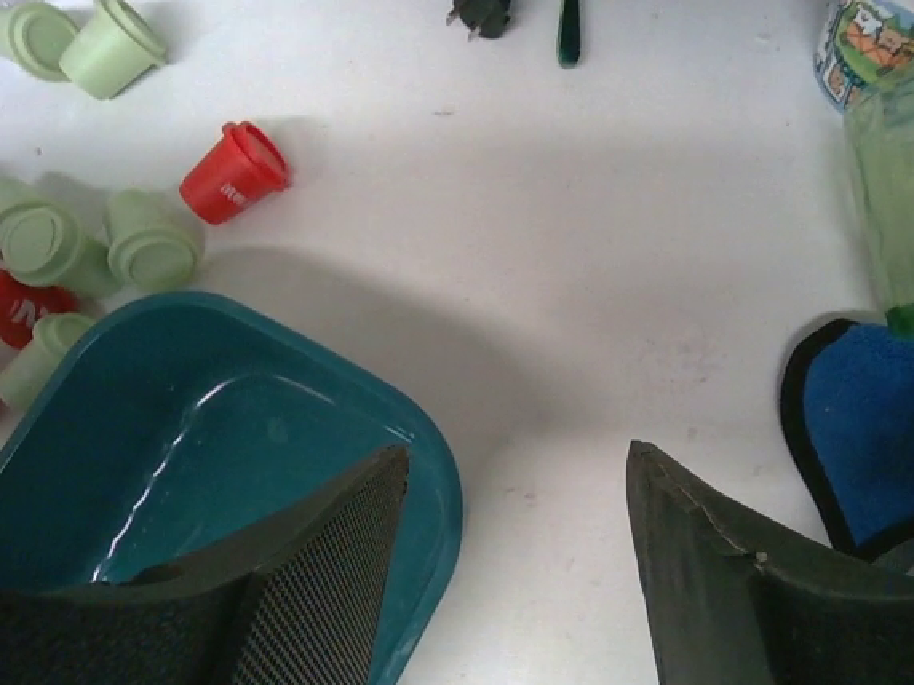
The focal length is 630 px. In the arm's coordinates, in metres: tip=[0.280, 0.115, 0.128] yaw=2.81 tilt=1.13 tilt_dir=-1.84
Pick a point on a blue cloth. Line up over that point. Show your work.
Blue cloth: at (911, 423)
Where the gripper would land: (540, 500)
Offset right in the image: about 0.149 m
Offset up in the image: about 0.028 m
Image right, in the arm's axes = (cos(yaw), sin(yaw)) = (cos(2.81), sin(2.81)) = (-0.946, 0.326)
Image up, in the arm's axes = (-sin(yaw), cos(yaw)) = (-0.326, -0.946)
Move = offset right * image right + offset up * image up = 0.149 * (-0.946, 0.326) + 0.028 * (-0.326, -0.946) = (-0.150, 0.022) m
Target = tip + move = (0.280, 0.115) + (-0.150, 0.022) = (0.130, 0.137) m
Distance to move = sqrt((-0.150)^2 + 0.022^2) = 0.152 m
Lined up to begin with (within 0.02 m)? 0.152 >= 0.02, so no
